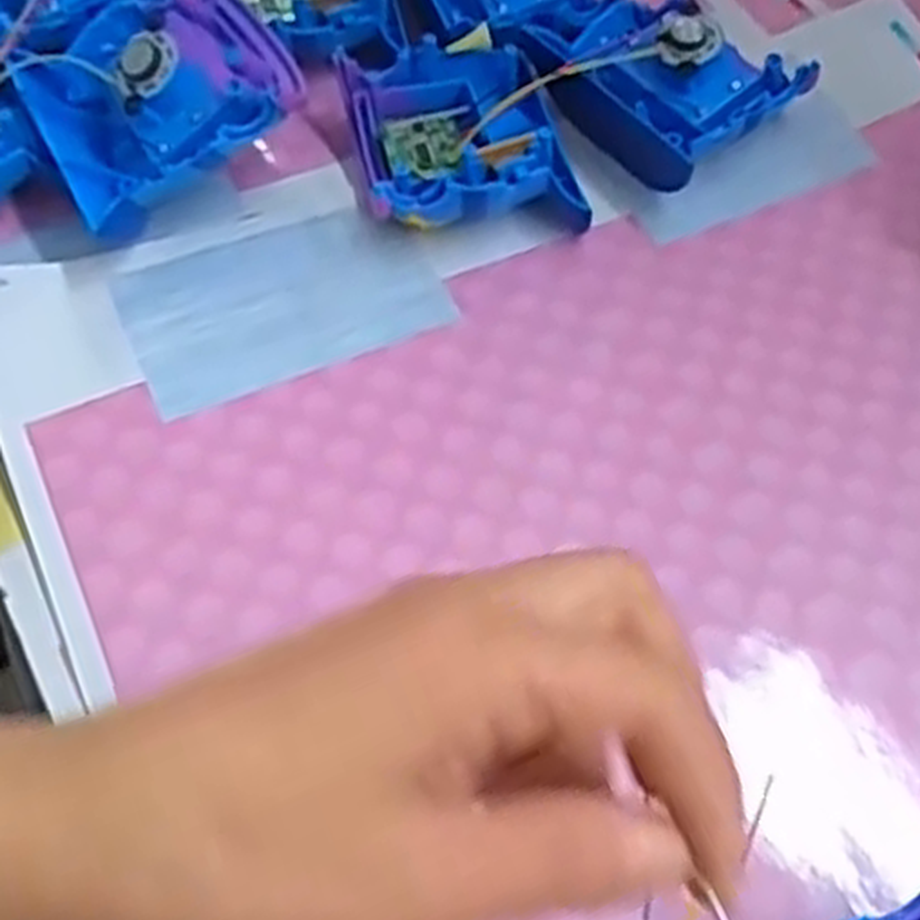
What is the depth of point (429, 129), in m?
0.453
